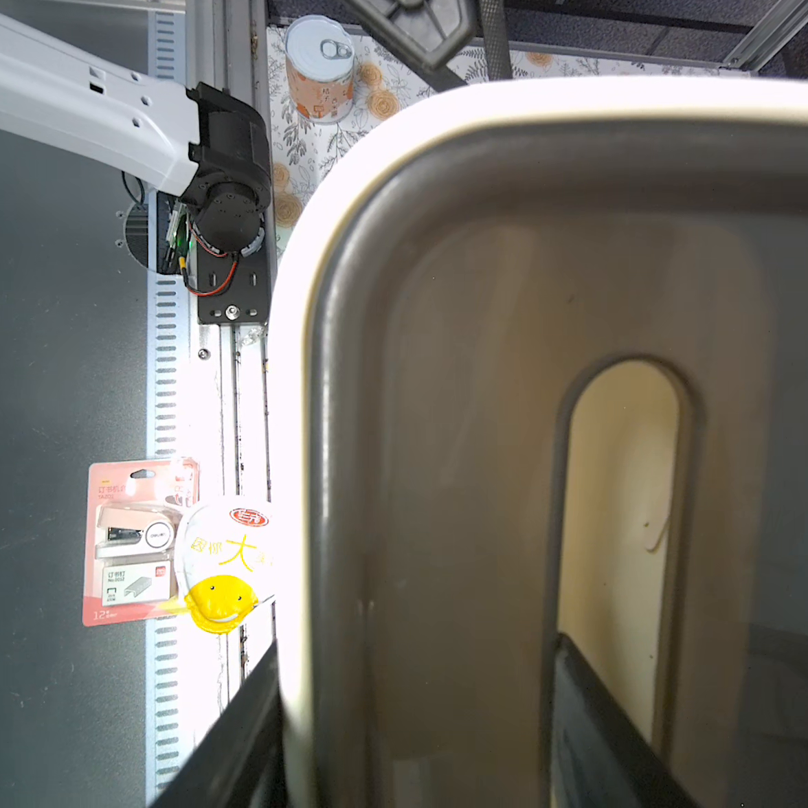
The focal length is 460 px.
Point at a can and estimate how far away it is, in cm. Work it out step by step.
Position in the image: (320, 47)
Edges: (286, 71), (354, 66)
Apparent size = sqrt((354 - 286)**2 + (71 - 66)**2) = 68 px
Physical size ~ 7.3 cm
Depth = focal length * physical size / apparent size = 460 * 7.3 / 68 = 49.4 cm
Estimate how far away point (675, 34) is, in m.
0.69
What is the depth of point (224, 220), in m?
0.40
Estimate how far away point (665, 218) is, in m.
0.07
